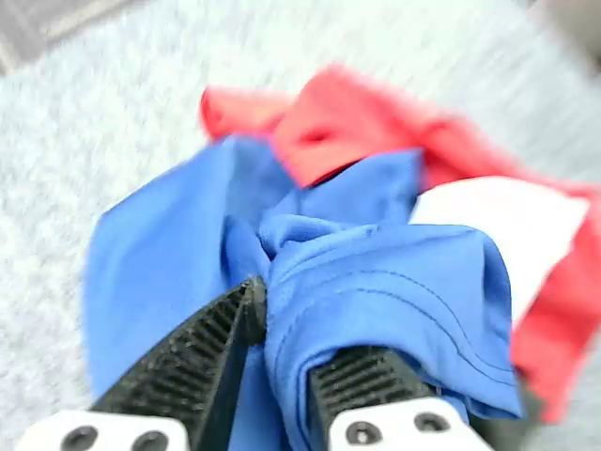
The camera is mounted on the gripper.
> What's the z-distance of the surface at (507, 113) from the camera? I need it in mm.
About 334 mm.
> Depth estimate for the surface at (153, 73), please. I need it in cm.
About 33.4 cm.
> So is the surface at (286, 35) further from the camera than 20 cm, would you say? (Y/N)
Y.
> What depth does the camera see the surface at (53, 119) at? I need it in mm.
About 321 mm.
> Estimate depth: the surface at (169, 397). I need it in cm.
About 8.5 cm.
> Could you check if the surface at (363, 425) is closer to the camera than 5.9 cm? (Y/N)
N.
